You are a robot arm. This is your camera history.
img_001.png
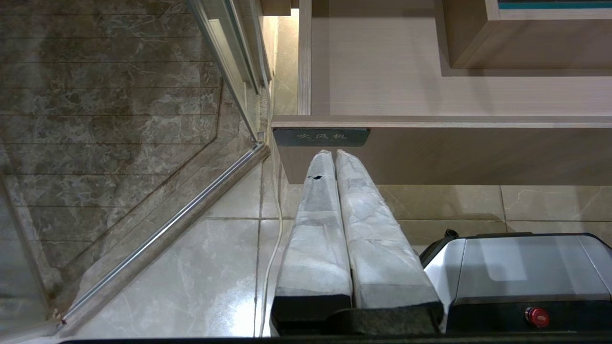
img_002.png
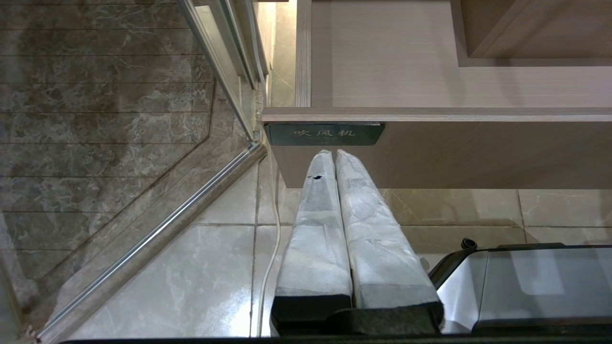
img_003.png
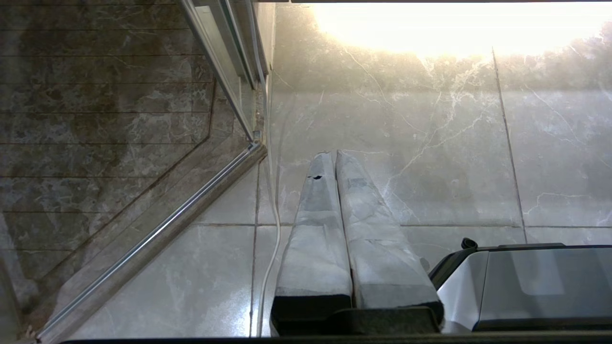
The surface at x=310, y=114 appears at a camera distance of 27.5 inches.
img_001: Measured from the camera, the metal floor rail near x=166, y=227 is 26.0 inches away.
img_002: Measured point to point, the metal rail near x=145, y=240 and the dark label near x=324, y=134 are 19.9 inches apart.
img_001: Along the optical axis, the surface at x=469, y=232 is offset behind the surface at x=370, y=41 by 6.5 inches.
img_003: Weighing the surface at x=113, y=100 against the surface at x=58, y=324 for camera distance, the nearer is the surface at x=58, y=324.
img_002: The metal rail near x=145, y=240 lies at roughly 23.7 inches from the camera.
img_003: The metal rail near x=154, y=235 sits 23.7 inches from the camera.
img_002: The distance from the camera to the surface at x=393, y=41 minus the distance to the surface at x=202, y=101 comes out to -9.0 inches.
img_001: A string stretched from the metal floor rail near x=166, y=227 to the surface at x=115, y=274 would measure 5.2 inches.
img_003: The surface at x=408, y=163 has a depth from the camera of 26.5 inches.
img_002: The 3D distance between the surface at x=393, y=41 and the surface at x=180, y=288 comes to 22.6 inches.
